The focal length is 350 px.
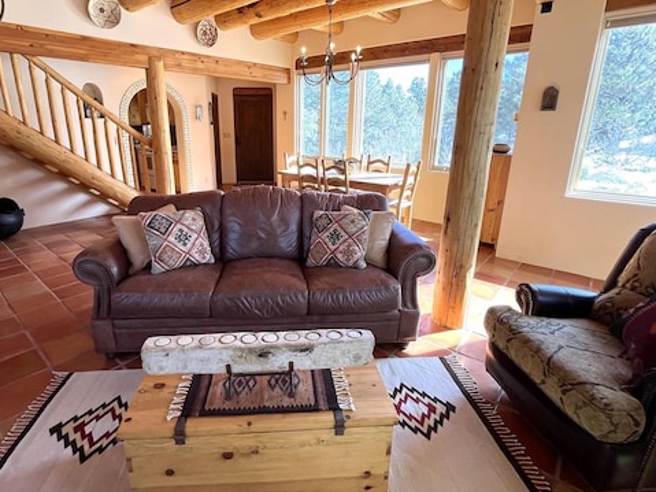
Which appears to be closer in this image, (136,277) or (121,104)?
(136,277)

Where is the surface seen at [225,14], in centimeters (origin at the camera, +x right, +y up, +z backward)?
(-144, 323, -445)

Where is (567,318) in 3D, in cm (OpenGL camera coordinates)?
(125, -37, -201)

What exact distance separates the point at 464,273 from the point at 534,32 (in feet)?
8.08

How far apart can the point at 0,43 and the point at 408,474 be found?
15.6 feet

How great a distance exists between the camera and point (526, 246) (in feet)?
12.5

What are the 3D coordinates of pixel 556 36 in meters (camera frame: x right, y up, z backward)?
(2.01, 1.88, -3.13)

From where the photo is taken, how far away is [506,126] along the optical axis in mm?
4156

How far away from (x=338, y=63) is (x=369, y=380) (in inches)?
209

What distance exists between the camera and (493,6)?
2005 millimetres

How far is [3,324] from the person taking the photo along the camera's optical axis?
90.5 inches

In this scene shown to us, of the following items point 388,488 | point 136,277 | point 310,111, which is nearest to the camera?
point 388,488

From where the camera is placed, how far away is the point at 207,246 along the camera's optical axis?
2306 mm

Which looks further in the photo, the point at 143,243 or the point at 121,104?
the point at 121,104

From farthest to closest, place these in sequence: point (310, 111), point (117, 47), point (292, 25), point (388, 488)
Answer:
point (310, 111) > point (292, 25) > point (117, 47) > point (388, 488)

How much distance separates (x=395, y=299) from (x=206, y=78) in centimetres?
605

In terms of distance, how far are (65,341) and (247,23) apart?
4.30 m

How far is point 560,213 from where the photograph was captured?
3.54 meters

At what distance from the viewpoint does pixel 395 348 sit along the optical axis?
234 centimetres

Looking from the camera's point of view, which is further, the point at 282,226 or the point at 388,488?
the point at 282,226

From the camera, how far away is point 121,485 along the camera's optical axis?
1378 millimetres

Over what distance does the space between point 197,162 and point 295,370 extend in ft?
19.7

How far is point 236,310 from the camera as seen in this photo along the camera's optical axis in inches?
78.1
